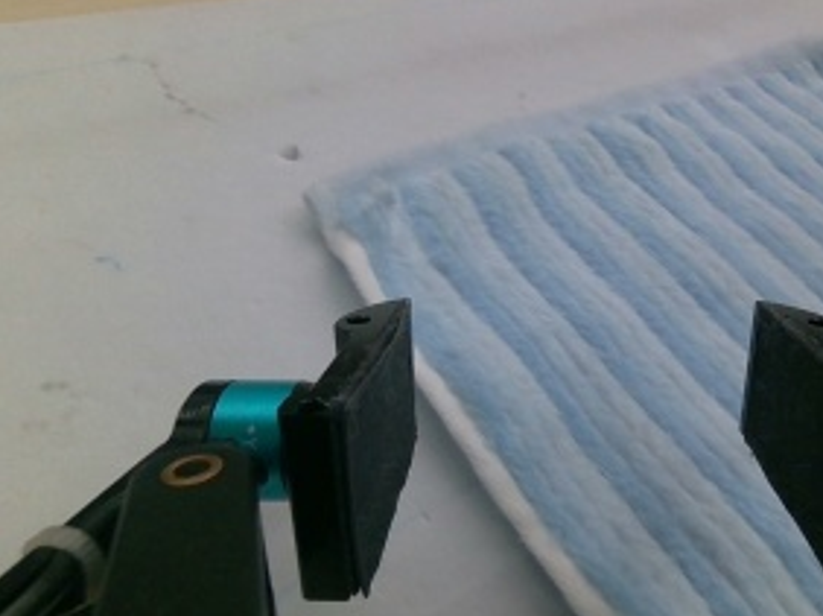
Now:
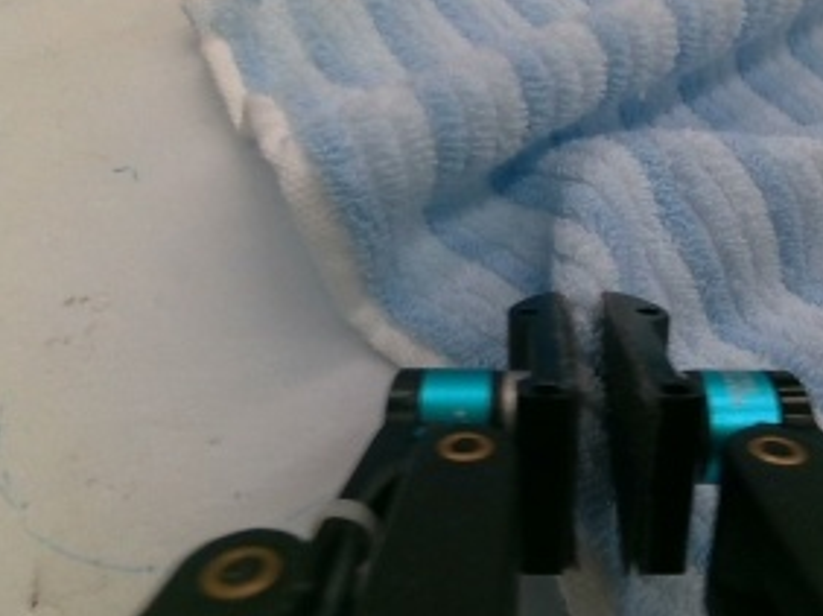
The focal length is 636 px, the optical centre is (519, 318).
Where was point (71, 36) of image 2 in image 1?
[57, 124]
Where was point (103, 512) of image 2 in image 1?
hidden
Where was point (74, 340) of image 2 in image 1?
[51, 424]
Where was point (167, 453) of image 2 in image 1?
hidden
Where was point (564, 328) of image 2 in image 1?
moved
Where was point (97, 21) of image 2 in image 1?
[84, 112]
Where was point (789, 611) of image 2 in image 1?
on the gripper
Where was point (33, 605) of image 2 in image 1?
out of view
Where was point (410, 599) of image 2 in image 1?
on the gripper
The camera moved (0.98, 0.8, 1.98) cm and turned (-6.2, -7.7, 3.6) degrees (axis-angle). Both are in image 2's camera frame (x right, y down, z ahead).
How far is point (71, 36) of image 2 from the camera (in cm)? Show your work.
Match in image 1: (57, 124)
Lens distortion: small
With the camera's turn undone = (57, 124) rotated by (6.2, 7.7, -3.6) degrees = (151, 92)
Shift in x = 151 - 71 = 80 px
Pixels from centre = 151 - 519 = -368 px
Depth = (focal length * move right - pixels from centre * move ahead) / shift = (636 * 0.98 - (-368) * 1.98) / 80 = (623.28 - (-728.64)) / 80 = 1351.92 / 80 = 16.9 cm
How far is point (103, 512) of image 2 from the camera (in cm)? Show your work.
Match in image 1: hidden, so can't triangulate
Depth ≈ 10.2 cm
